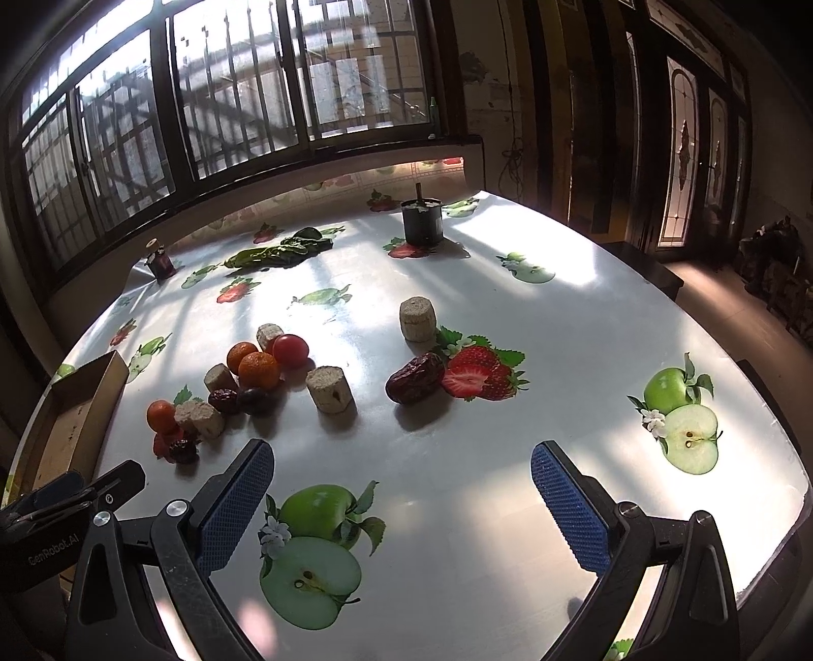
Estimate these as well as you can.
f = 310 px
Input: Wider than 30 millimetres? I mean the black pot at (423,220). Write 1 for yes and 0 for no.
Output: 1
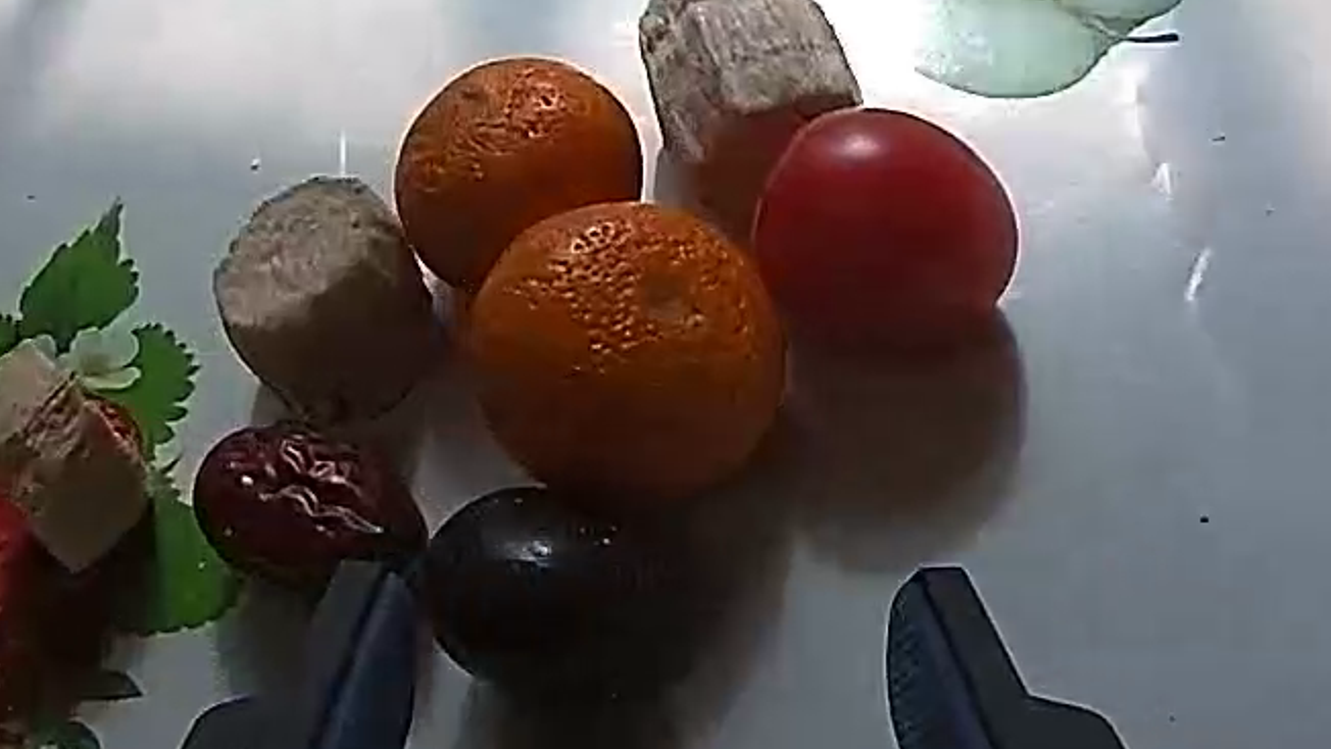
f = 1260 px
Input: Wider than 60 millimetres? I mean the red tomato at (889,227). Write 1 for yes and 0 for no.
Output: 0
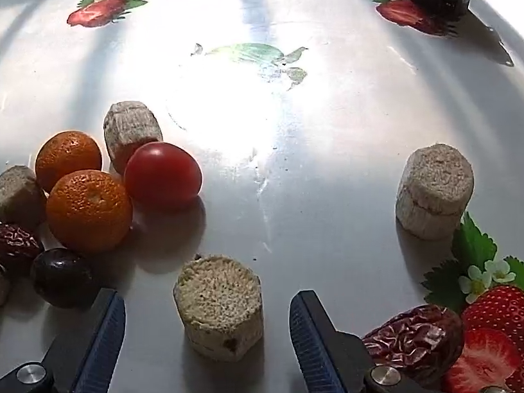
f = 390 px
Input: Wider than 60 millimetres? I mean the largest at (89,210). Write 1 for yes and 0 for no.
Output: 0
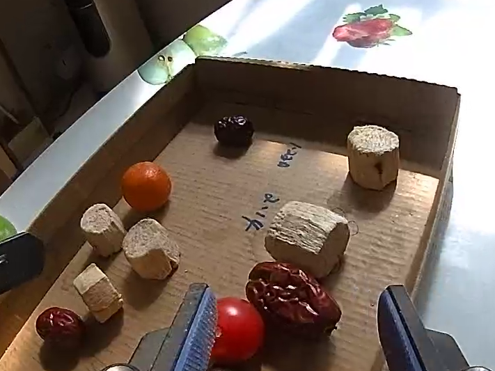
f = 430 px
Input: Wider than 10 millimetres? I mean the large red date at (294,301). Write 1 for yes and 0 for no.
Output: 1
